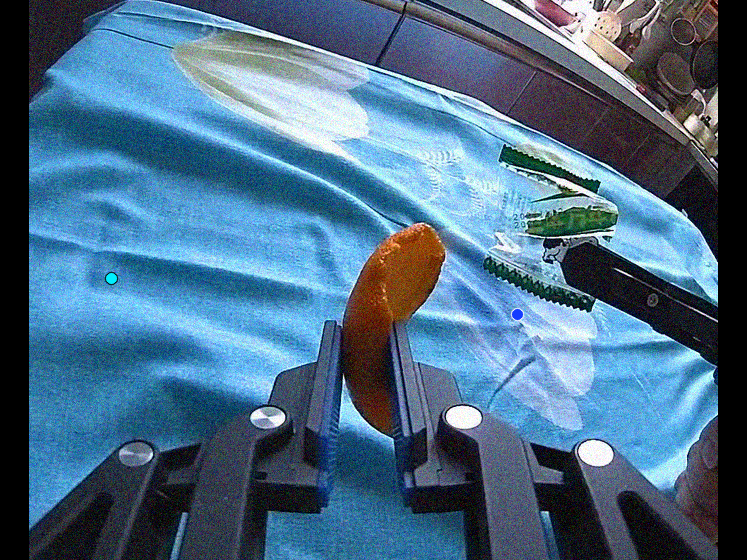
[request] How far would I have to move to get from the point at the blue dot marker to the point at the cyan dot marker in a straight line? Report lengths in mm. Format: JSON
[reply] {"answer_mm": 221}
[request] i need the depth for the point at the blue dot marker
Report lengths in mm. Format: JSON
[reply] {"answer_mm": 257}
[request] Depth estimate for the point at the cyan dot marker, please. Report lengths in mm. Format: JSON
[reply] {"answer_mm": 150}
